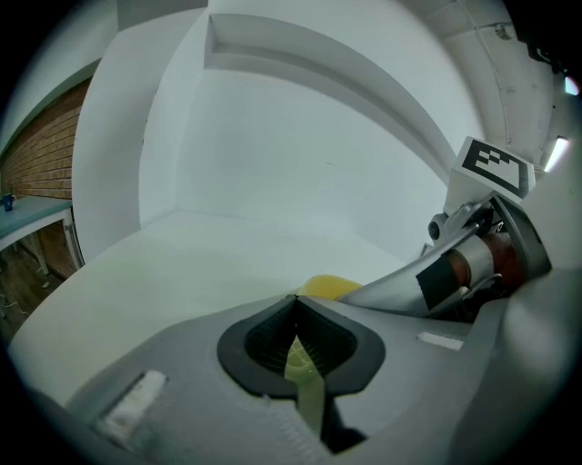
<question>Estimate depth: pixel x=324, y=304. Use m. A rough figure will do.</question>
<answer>0.09 metres</answer>
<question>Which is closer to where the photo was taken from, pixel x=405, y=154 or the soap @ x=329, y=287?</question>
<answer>the soap @ x=329, y=287</answer>
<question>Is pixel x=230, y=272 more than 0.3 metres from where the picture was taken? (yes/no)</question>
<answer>no</answer>
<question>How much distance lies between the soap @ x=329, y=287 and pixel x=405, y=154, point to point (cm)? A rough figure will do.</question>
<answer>92 centimetres</answer>
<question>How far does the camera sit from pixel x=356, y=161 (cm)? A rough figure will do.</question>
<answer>54 centimetres</answer>
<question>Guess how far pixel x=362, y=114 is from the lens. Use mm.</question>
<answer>472 millimetres</answer>
